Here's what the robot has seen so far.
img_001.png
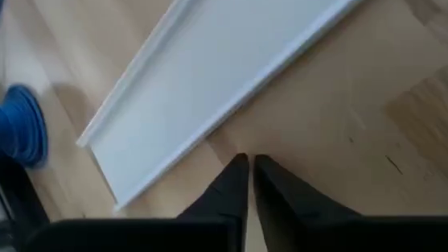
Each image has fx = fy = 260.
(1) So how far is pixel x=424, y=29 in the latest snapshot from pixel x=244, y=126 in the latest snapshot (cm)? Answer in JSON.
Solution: {"answer_cm": 5.7}
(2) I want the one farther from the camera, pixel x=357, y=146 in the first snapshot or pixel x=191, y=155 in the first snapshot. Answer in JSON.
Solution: {"answer": "pixel x=191, y=155 in the first snapshot"}
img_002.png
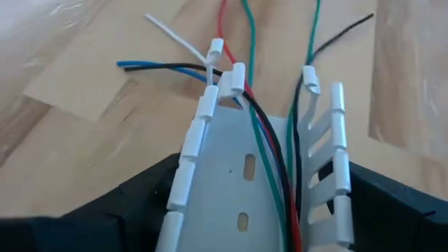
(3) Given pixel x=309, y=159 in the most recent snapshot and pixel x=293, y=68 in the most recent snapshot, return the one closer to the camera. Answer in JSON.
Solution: {"answer": "pixel x=309, y=159 in the most recent snapshot"}
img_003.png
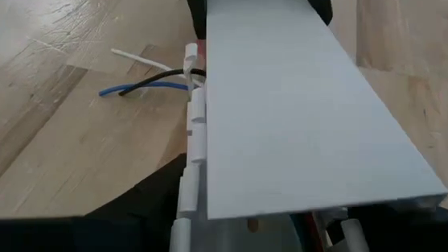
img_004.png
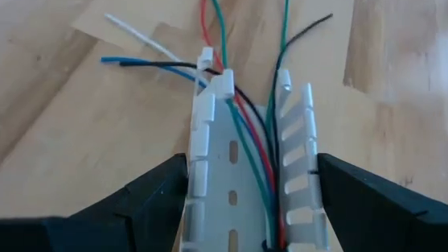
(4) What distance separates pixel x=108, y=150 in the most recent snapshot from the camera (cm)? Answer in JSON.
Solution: {"answer_cm": 14.0}
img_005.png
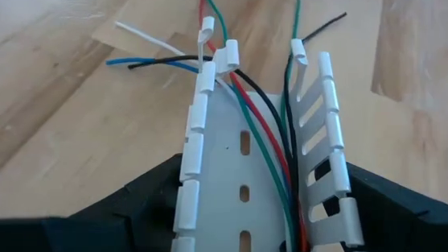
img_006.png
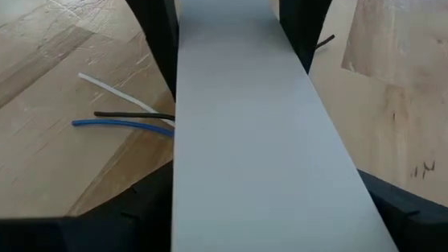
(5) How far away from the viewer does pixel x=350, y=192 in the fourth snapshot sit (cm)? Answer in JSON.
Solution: {"answer_cm": 8.1}
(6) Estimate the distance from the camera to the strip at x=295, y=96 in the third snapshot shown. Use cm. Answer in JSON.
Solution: {"answer_cm": 7.6}
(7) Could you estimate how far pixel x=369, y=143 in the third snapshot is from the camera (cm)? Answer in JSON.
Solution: {"answer_cm": 6.3}
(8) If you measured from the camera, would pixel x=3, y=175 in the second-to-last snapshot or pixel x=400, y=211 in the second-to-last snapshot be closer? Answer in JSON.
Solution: {"answer": "pixel x=400, y=211 in the second-to-last snapshot"}
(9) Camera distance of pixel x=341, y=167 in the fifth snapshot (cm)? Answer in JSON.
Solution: {"answer_cm": 8.1}
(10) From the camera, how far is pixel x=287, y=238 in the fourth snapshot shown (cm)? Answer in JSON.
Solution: {"answer_cm": 11.4}
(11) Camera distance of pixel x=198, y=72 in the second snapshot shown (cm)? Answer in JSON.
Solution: {"answer_cm": 15.1}
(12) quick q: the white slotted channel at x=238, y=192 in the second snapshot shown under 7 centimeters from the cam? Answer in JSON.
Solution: {"answer": false}
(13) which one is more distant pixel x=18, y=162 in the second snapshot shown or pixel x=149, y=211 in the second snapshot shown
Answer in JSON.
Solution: {"answer": "pixel x=18, y=162 in the second snapshot shown"}
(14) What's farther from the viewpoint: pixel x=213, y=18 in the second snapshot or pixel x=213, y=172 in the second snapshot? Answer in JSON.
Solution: {"answer": "pixel x=213, y=18 in the second snapshot"}
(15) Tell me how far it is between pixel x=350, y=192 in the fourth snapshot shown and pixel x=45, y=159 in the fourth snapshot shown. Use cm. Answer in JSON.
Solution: {"answer_cm": 13.8}
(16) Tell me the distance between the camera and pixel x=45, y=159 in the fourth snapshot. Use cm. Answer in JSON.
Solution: {"answer_cm": 13.2}
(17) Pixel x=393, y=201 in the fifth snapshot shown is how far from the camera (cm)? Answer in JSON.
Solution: {"answer_cm": 6.4}
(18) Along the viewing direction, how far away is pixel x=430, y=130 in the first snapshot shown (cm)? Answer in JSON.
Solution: {"answer_cm": 6.3}
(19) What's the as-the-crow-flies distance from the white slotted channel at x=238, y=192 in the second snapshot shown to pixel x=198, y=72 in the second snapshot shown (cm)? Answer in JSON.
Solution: {"answer_cm": 7.3}
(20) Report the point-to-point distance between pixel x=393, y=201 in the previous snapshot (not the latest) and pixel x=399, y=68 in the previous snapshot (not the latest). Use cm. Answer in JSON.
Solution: {"answer_cm": 17.8}
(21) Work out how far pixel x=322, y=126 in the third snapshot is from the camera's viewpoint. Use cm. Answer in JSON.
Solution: {"answer_cm": 6.8}
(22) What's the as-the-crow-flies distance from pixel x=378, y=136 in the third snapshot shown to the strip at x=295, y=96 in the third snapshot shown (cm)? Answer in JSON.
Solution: {"answer_cm": 2.4}
